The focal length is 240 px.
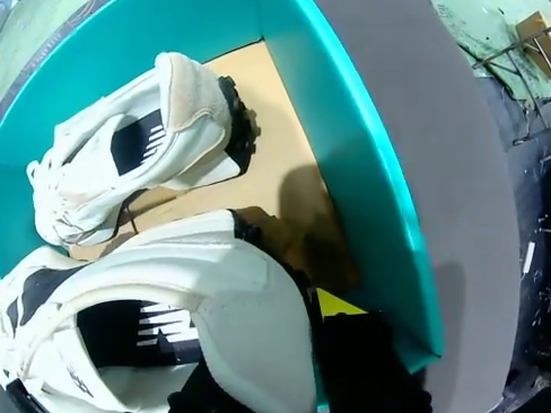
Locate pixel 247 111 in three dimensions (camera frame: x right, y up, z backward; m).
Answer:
(-0.029, 0.094, -0.224)

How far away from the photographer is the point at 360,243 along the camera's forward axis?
179 millimetres

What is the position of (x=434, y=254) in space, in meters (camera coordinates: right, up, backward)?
(0.183, -0.057, -0.231)

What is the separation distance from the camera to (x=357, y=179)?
13.0cm

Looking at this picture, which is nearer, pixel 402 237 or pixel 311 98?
pixel 402 237

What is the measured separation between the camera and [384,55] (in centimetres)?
22.3

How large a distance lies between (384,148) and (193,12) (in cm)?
18.8

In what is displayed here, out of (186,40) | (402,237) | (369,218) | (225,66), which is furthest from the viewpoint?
(225,66)

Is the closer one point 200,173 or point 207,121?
point 207,121

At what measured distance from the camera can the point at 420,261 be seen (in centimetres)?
9.1

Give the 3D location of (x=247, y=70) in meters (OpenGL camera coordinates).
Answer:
(-0.032, 0.142, -0.222)

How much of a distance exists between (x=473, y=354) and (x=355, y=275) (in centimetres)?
30.3

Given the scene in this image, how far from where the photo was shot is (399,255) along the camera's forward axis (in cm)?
10.7

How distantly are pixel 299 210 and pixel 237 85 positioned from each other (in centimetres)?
14.3

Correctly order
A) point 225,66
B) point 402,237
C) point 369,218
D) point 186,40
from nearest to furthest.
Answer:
point 402,237
point 369,218
point 186,40
point 225,66

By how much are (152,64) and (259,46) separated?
11.5 cm

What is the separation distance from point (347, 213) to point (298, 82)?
110mm

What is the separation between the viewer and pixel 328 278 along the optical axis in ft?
0.747

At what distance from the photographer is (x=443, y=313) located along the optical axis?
0.766 ft

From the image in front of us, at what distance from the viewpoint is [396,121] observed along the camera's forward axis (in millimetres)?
227

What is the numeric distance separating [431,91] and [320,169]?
0.181 meters

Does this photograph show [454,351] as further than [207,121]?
Yes

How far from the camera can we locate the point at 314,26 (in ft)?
0.288
